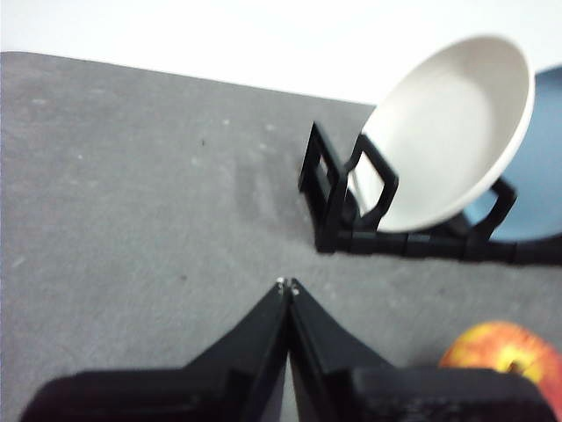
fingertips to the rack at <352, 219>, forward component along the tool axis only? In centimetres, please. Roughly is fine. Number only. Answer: 24
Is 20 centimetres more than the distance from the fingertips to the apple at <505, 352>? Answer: Yes.
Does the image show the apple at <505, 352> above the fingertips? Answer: No.
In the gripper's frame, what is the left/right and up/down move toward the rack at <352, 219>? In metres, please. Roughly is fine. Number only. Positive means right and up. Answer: [+0.06, -0.07]
